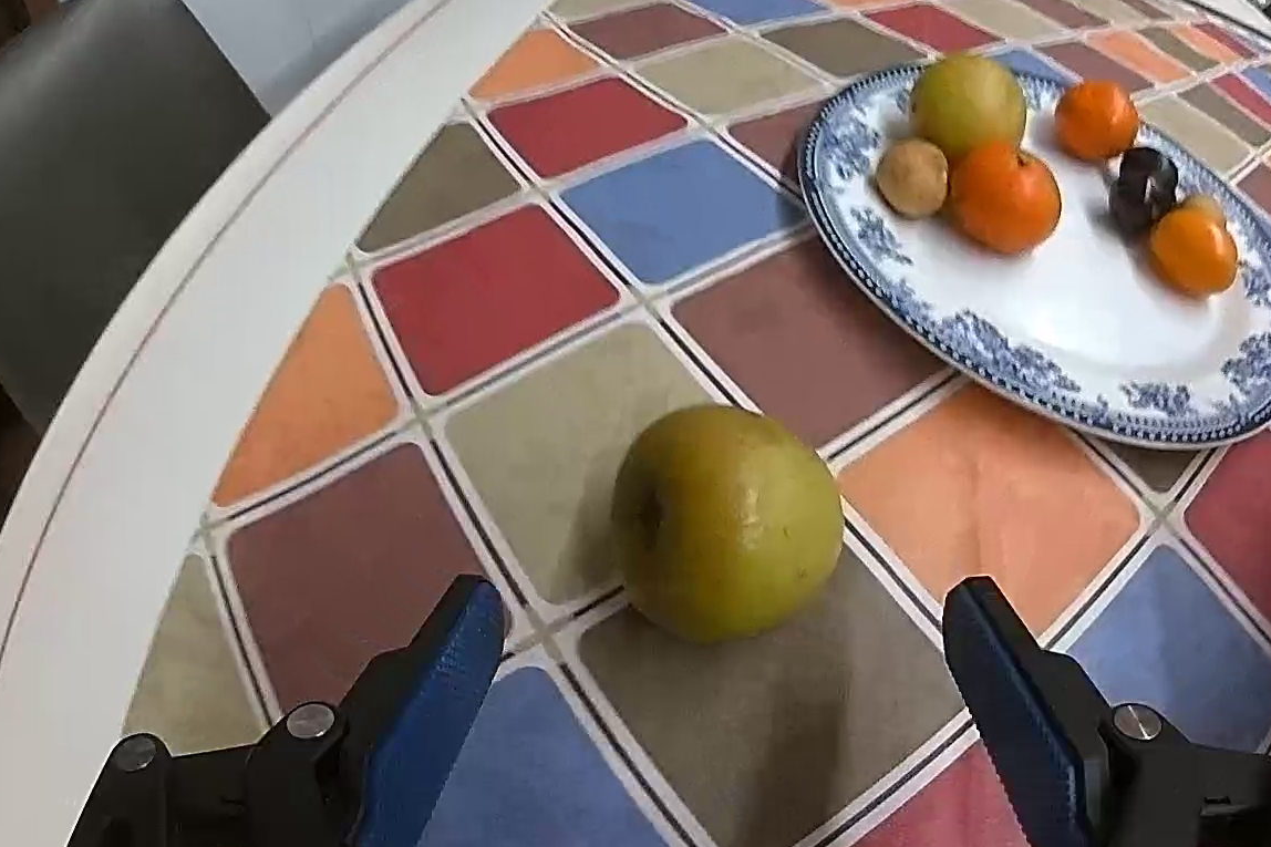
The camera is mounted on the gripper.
Input: If the orange at <1004, 200> were picked up and set down right beside the green apple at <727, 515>, would it have moved mostly away from the camera or toward the camera?
Output: toward the camera
Input: From the viewpoint of someone looking back toward the camera, is the orange at <1004, 200> left of the green apple?
Output: yes
Input: Which way would you flick the green apple, left or right from the camera's view, to widen its gap to the orange at <1004, 200>?
Output: left
Input: Of the left or right border of the picture, which does the blue-and-white plate at <1072, 330> sit nearer to?
Output: right
Input: Which way should the camera turn, left or right, for the blue-and-white plate at <1072, 330> to leave the frame before whatever is at the centre of the current view does?
Output: left
